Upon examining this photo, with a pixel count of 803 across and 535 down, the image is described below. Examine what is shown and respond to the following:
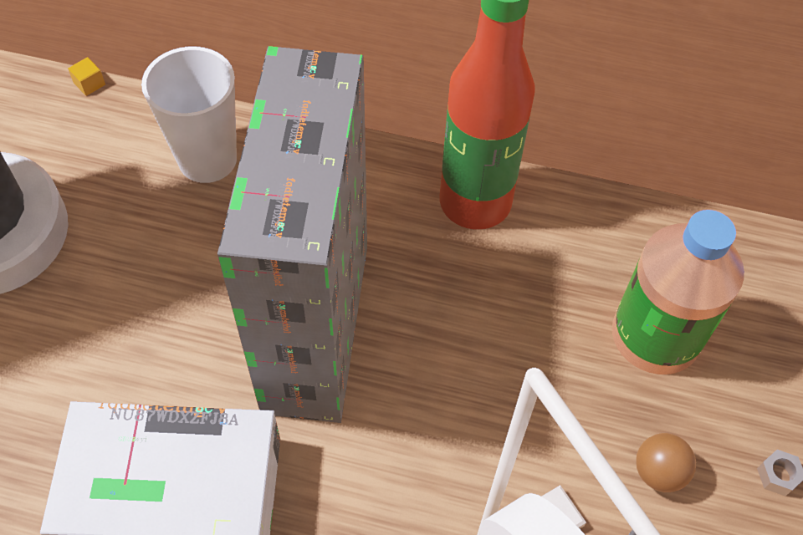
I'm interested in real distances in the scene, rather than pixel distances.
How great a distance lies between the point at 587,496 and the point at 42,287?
0.437 m

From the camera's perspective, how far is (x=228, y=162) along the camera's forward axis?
801 mm

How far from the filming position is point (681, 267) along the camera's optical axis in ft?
2.085

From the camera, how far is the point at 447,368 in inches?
28.61

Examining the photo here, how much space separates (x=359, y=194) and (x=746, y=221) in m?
0.341

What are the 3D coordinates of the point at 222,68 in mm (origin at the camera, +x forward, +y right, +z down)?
(757, -139, -154)

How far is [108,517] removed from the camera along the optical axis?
2.005 feet

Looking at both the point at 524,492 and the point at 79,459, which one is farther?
the point at 524,492

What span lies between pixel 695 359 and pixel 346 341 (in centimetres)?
26.4

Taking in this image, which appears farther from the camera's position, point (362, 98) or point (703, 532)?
point (703, 532)

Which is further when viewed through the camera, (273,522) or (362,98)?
(273,522)

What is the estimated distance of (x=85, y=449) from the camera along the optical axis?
2.079 feet

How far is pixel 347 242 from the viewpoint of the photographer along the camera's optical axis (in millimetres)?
612

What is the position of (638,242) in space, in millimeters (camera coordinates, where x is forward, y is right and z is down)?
(788, 191, -21)

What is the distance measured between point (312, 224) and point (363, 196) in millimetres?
170

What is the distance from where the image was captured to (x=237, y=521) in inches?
24.07

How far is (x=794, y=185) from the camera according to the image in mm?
1090
